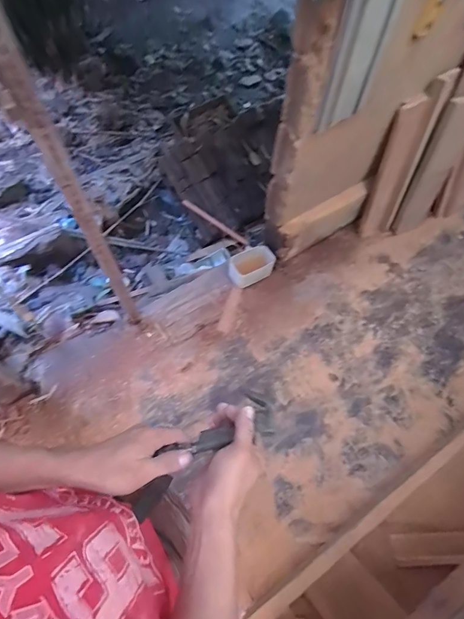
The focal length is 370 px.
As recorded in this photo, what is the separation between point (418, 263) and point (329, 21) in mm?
1155

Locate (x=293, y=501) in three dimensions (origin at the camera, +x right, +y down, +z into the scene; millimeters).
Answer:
(209, 650, 1236)

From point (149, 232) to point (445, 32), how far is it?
4.969ft

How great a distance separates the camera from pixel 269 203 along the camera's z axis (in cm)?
139.0

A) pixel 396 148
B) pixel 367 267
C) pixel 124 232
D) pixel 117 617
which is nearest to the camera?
pixel 117 617

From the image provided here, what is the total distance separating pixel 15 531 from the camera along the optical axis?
0.940 ft

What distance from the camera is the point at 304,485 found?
1.254 meters

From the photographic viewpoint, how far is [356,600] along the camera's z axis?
1.115m

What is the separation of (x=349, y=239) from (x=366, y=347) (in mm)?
521

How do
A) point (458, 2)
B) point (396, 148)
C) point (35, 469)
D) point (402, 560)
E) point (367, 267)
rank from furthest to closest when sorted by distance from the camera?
point (367, 267) → point (396, 148) → point (402, 560) → point (458, 2) → point (35, 469)

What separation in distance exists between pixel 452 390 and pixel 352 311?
0.498 meters

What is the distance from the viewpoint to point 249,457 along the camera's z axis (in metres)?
0.408

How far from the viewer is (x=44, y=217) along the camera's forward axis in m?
1.865

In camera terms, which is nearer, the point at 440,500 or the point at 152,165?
the point at 440,500

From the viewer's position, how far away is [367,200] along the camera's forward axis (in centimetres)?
157.6

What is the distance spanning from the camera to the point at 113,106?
237.8 cm

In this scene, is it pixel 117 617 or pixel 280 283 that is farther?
pixel 280 283

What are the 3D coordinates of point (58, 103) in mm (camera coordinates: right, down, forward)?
(-1039, -1233, 2191)

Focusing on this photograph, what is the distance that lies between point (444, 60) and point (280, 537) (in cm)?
163.6

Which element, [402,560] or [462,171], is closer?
[402,560]

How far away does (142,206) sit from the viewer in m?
2.048

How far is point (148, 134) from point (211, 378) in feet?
5.543

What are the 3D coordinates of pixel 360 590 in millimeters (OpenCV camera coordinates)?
(398, 870, 1129)
